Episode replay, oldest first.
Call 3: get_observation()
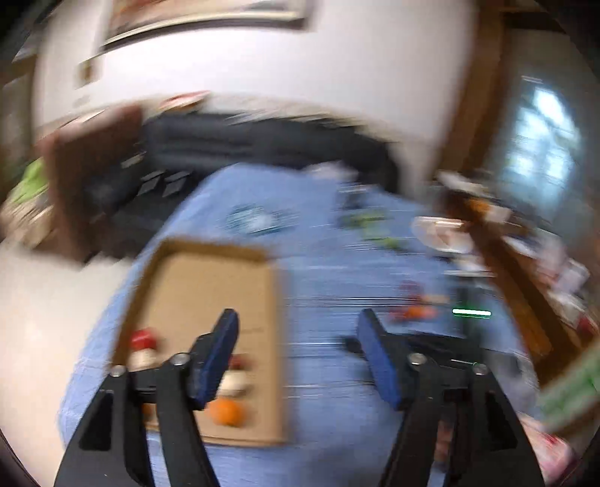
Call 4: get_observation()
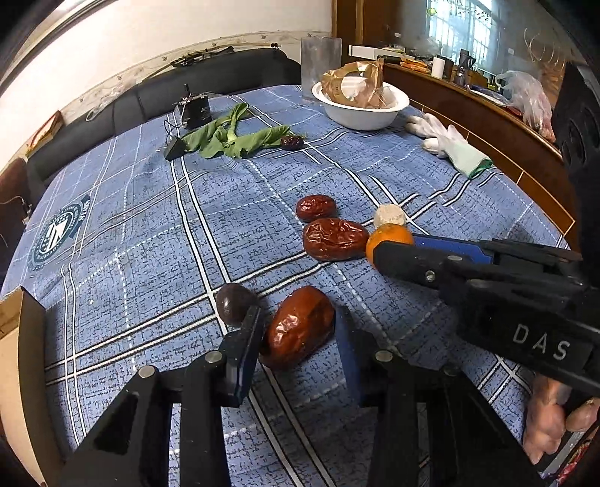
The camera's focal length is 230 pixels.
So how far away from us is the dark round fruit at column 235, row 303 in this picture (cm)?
In this image, the depth of the dark round fruit at column 235, row 303 is roughly 12 centimeters.
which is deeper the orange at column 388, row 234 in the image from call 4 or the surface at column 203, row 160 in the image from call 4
Of the orange at column 388, row 234 in the image from call 4 and the surface at column 203, row 160 in the image from call 4, the camera is farther from the surface at column 203, row 160 in the image from call 4.
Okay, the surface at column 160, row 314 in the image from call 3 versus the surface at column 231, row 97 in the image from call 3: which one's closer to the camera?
Of the surface at column 160, row 314 in the image from call 3 and the surface at column 231, row 97 in the image from call 3, the one in front from the camera's view is the surface at column 160, row 314 in the image from call 3.
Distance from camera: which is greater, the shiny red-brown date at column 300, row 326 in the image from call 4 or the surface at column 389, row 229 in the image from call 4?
Between the shiny red-brown date at column 300, row 326 in the image from call 4 and the surface at column 389, row 229 in the image from call 4, the object deeper in the scene is the surface at column 389, row 229 in the image from call 4.
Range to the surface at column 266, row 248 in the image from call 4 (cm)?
The estimated depth of the surface at column 266, row 248 in the image from call 4 from the camera is 17 centimeters.
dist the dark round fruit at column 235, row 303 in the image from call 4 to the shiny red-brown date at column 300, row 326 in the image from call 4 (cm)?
Straight-line distance, the dark round fruit at column 235, row 303 in the image from call 4 to the shiny red-brown date at column 300, row 326 in the image from call 4: 4 centimeters.
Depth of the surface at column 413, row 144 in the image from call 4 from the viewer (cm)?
From where the picture was taken, the surface at column 413, row 144 in the image from call 4 is about 26 centimeters away.
